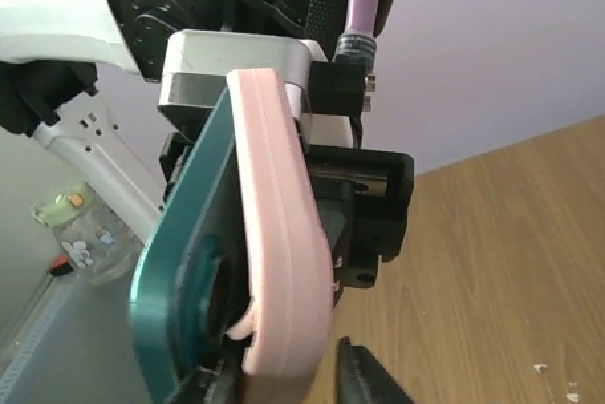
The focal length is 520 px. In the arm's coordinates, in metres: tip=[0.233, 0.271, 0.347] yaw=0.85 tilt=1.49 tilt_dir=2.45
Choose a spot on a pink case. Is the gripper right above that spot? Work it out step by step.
Pink case: at (287, 320)
Spot straight below the gripper: (289, 376)
Offset right in the image ≈ 0.008 m
Offset up in the image ≈ -0.006 m (as if seen from straight overhead; perspective puts the point's pixel above the landing spot)
Image right, in the arm's axes = (cos(yaw), sin(yaw)) = (cos(0.85), sin(0.85)) = (0.660, 0.751)
Image up, in the arm's axes = (-sin(yaw), cos(yaw)) = (-0.751, 0.660)
Move = offset right × image right + offset up × image up = 0.008 × (0.660, 0.751) + (-0.006) × (-0.751, 0.660) = (0.010, 0.002) m
Goal = tip + move = (0.233, 0.271) + (0.010, 0.002) = (0.243, 0.273) m
Length of the move = √(0.010² + 0.002²) = 0.010 m
Lined up (within 0.02 m)? 0.010 < 0.02, so yes
